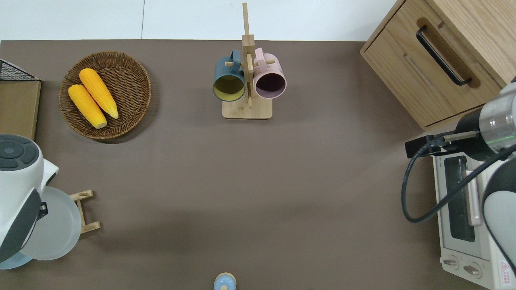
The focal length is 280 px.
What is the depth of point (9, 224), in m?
0.375
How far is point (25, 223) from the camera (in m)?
0.395
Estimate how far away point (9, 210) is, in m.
0.379
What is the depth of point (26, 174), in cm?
39.8
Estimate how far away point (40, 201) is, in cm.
42.8
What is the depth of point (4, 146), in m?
0.389
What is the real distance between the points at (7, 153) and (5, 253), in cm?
13.6
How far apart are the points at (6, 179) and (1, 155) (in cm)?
3.4
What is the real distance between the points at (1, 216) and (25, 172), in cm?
6.2
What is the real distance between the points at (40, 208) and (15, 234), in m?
0.253
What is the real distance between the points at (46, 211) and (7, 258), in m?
0.241
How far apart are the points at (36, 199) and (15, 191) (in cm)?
3.7
